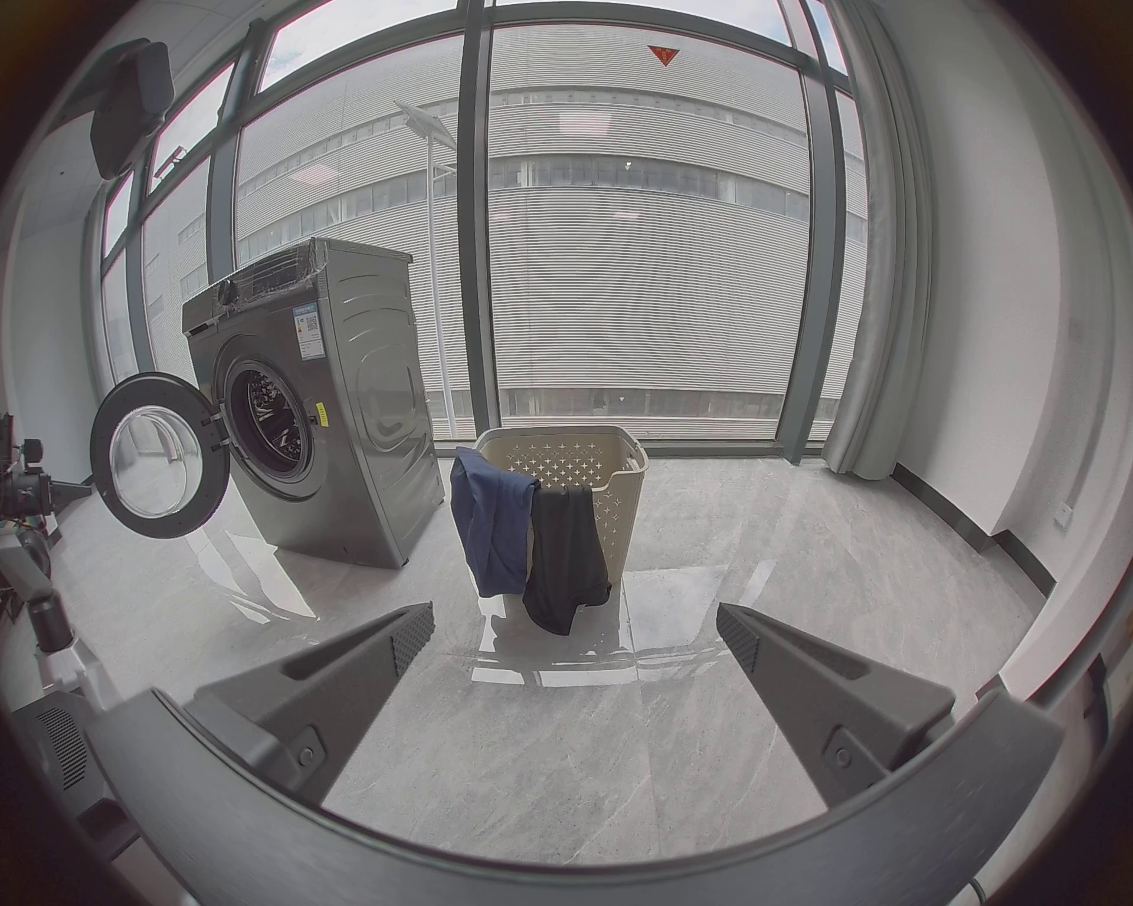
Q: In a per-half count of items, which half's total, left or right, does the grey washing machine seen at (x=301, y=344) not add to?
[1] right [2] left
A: 1
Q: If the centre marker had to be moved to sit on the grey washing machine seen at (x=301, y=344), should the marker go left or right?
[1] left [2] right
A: 1
